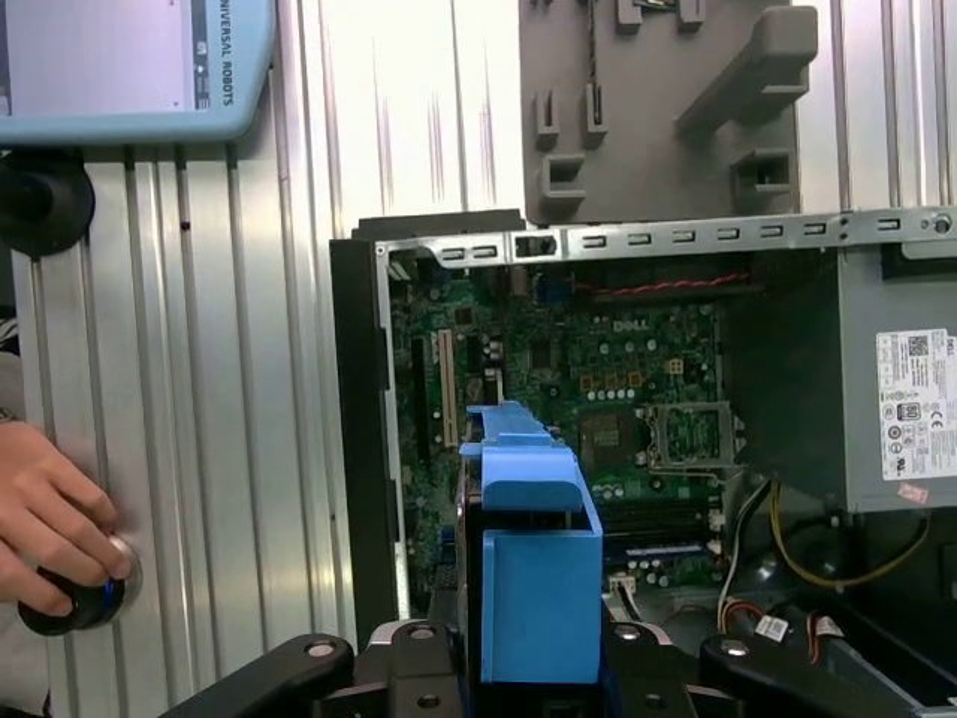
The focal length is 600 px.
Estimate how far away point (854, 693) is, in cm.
9.4
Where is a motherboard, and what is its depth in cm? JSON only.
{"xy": [616, 370], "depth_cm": 44.7}
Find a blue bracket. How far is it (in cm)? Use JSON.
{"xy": [540, 572], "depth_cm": 10.4}
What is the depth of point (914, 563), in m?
0.391
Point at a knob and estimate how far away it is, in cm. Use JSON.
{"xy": [97, 605], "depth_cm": 43.3}
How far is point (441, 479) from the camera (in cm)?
44.7
